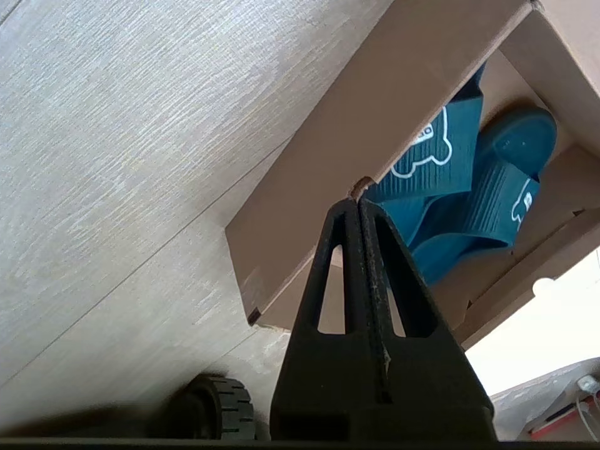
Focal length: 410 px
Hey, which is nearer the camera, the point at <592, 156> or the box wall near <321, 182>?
box wall near <321, 182>
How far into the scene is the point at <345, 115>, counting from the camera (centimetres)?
30.4
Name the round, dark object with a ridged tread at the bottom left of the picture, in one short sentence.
It is a black wheel with a treaded tire.
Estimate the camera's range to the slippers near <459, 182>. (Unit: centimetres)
34.4
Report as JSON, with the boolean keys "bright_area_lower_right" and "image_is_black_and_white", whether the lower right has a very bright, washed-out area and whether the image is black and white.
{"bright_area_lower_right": true, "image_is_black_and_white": false}
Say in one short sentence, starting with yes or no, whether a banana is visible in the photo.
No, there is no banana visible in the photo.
